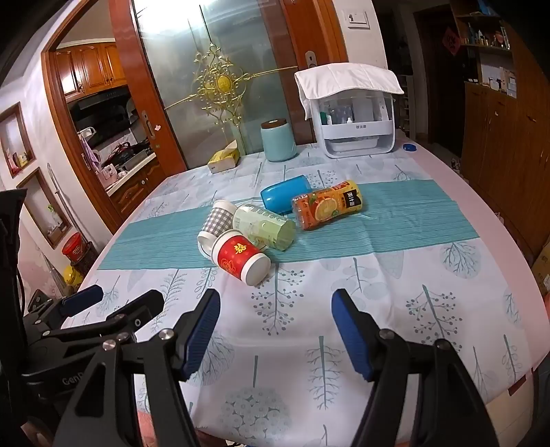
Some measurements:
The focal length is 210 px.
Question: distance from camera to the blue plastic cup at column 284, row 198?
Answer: 41.8 cm or so.

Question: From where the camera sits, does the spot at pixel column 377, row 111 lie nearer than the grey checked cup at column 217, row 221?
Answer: Nope

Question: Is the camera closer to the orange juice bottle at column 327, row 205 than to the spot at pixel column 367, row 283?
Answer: Nope

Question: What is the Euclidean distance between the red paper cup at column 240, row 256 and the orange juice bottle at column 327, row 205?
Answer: Somewhere around 17.6 cm.

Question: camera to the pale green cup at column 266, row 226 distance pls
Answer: It's 34.7 cm away.

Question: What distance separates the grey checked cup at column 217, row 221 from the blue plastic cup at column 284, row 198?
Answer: About 13.9 cm apart.

